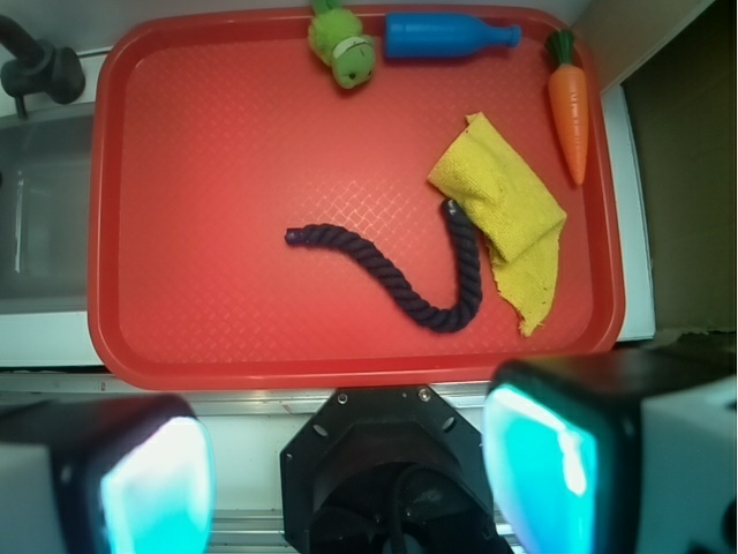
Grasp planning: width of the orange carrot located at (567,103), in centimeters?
2.6 cm.
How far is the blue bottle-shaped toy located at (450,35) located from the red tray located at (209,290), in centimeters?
26.9 cm.
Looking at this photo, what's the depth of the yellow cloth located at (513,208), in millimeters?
264 mm.
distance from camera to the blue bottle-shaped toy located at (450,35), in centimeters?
28.1 cm.
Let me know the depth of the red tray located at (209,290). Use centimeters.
28.9 cm.
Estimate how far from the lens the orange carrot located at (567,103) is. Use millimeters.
280 mm.
